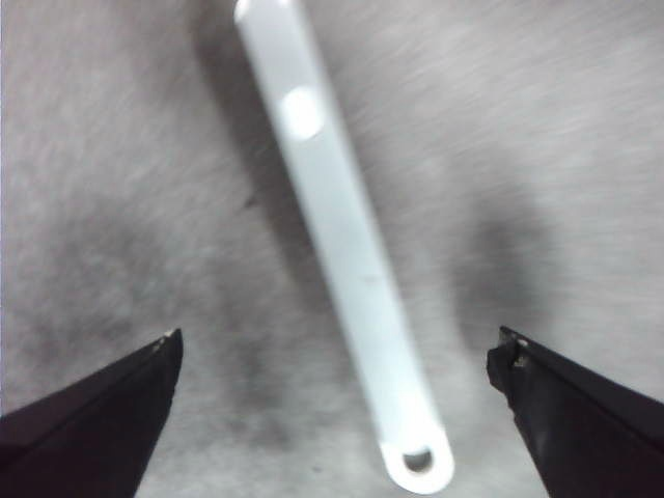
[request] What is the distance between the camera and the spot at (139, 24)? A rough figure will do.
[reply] The spot at (139, 24) sits about 17 cm away.
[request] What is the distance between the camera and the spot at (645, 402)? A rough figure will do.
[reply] The spot at (645, 402) sits about 9 cm away.
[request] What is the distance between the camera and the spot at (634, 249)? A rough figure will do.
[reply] The spot at (634, 249) sits about 17 cm away.
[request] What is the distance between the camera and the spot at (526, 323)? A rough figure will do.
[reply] The spot at (526, 323) sits about 16 cm away.
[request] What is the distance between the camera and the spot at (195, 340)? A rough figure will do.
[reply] The spot at (195, 340) sits about 15 cm away.
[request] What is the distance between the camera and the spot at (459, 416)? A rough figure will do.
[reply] The spot at (459, 416) sits about 16 cm away.
